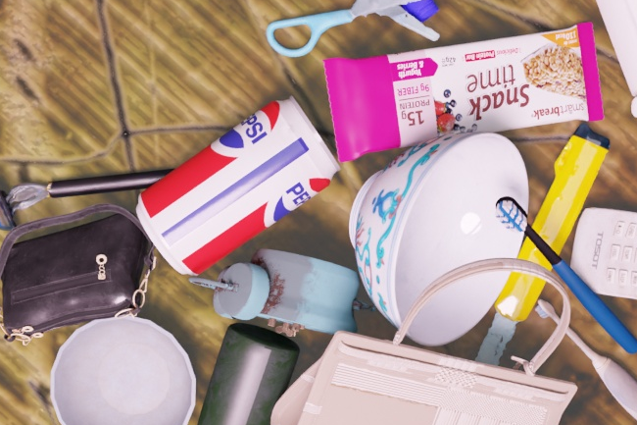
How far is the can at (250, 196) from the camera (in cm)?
62.6
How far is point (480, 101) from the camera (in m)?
0.609
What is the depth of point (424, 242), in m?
0.571
